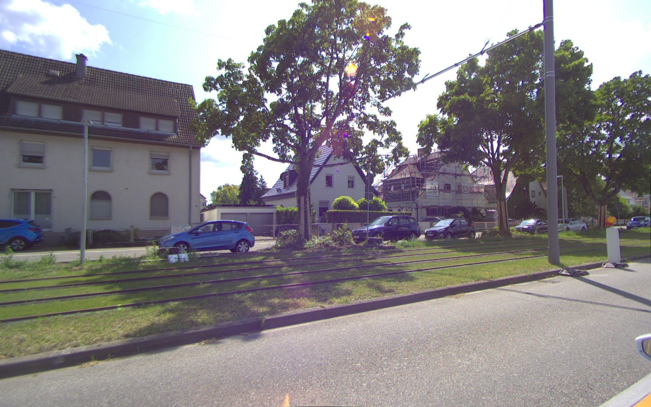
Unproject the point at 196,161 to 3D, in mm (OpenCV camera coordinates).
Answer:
(-9608, -3134, 24444)

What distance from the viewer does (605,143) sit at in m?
33.9

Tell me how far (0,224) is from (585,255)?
27.0 m

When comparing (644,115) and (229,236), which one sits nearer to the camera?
(229,236)

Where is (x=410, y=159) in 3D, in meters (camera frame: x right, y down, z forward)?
(11.85, -6.46, 47.91)

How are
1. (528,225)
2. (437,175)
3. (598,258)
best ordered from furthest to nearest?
(437,175) → (528,225) → (598,258)

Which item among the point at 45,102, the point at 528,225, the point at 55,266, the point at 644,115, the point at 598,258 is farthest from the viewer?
the point at 644,115

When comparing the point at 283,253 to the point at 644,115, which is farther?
the point at 644,115

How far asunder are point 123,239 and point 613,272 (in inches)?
854

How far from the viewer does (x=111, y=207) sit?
2166 cm

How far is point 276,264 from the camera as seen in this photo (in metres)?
10.5

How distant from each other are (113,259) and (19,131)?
1499 cm

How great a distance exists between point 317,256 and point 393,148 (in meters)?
8.68

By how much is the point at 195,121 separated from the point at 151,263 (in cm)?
670

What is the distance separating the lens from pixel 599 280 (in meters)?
7.57

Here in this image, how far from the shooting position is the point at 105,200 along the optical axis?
21.7 metres

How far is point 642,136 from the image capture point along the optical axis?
30.3 meters

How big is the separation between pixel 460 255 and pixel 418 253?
1.60 metres

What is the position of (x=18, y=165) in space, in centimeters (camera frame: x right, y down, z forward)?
(-1794, -227, 1935)

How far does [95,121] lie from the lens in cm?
2200

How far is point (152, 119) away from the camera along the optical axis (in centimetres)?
2380

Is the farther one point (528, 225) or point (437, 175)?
point (437, 175)

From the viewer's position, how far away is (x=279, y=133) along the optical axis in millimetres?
17672
